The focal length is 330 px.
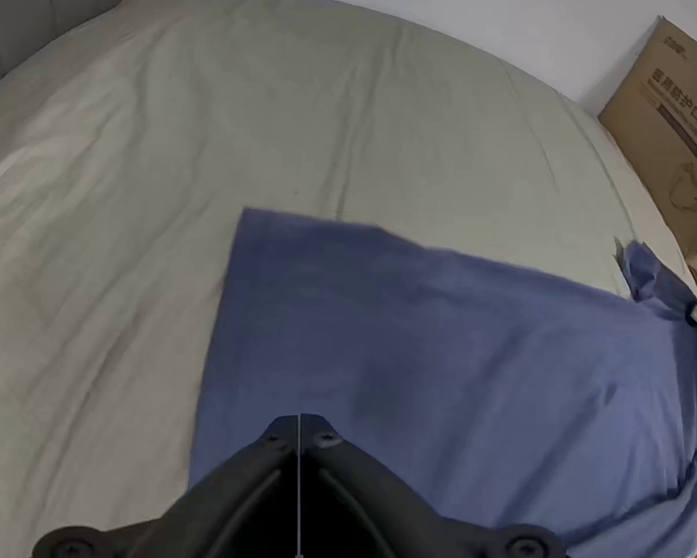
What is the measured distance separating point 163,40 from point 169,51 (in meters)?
0.056

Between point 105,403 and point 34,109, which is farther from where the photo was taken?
point 34,109

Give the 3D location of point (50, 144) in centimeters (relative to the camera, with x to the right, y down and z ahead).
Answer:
(-27.5, -13.2, 20.4)

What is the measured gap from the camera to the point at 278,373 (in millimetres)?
174

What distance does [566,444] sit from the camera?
0.665 feet

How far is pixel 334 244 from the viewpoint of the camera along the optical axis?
22.8cm

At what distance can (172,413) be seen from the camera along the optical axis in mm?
146

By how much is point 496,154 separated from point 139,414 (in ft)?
1.440

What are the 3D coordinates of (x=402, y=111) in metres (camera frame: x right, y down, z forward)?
(0.069, -0.196, 0.357)

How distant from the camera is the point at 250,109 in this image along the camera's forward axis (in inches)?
11.26

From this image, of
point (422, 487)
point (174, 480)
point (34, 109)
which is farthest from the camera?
point (34, 109)

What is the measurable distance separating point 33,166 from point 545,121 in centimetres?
78.7

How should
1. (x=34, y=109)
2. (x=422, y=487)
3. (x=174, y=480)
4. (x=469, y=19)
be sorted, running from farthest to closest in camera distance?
(x=469, y=19) > (x=34, y=109) > (x=422, y=487) > (x=174, y=480)

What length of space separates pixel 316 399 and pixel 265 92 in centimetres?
30.7

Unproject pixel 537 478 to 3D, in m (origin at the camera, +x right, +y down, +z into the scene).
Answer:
(0.139, 0.137, 0.183)

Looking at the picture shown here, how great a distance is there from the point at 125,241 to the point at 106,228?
0.84 inches

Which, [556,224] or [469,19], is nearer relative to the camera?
[556,224]

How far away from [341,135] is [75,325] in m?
0.272

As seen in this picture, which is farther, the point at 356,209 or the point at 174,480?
the point at 356,209

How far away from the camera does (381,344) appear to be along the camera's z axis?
201 millimetres

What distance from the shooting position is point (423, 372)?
0.199 m

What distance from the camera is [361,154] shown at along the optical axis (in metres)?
0.289

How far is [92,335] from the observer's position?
5.88 inches
